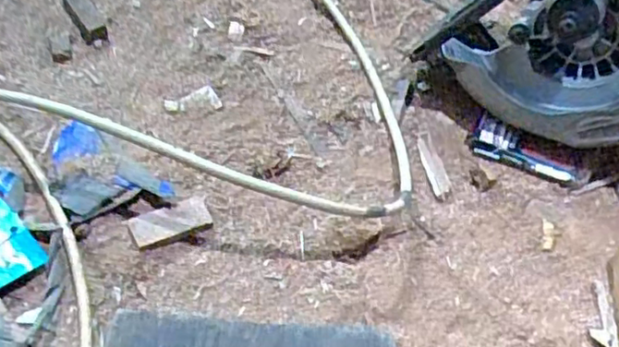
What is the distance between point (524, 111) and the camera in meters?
0.59

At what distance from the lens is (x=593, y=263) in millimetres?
544

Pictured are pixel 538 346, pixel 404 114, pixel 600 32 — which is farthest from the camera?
pixel 404 114

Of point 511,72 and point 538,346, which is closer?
point 538,346

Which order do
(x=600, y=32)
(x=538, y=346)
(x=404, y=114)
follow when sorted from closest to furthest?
(x=538, y=346), (x=600, y=32), (x=404, y=114)

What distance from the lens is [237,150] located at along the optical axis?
584 mm

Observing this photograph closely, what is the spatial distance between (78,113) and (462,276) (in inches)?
12.62

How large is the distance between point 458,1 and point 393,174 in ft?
0.81

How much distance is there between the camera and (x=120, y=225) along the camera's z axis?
20.40 inches

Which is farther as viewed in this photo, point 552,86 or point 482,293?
point 552,86

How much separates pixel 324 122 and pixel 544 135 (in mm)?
197

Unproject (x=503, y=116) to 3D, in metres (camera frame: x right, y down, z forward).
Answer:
(0.177, -0.052, 0.596)

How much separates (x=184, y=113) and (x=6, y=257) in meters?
0.20

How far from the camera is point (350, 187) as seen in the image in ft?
1.87

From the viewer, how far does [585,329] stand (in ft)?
1.64

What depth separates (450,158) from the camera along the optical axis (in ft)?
1.94

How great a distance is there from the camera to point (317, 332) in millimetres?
446

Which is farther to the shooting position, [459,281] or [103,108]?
[103,108]

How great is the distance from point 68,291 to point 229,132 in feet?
0.64

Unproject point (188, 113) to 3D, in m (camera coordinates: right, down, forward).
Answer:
(-0.112, -0.056, 0.604)

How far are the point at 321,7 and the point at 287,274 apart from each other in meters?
0.32

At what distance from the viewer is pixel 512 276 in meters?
0.53

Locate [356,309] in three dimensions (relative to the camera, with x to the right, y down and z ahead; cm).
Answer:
(3.5, 10.3, 49.5)
